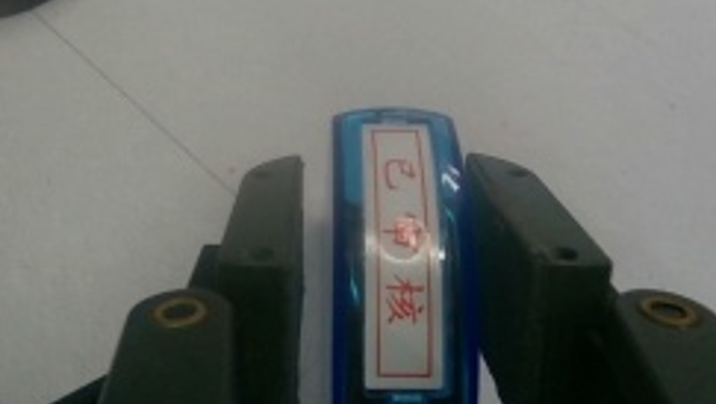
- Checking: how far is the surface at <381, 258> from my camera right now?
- Approximately 8.6 centimetres.
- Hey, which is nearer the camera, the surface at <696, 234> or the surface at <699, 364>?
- The surface at <699, 364>.
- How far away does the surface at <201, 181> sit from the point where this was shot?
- Approximately 15.2 centimetres.
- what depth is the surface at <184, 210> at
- Approximately 14.9 centimetres.
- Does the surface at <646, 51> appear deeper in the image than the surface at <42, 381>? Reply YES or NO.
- YES.
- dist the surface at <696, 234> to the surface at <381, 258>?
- Approximately 10.4 centimetres.
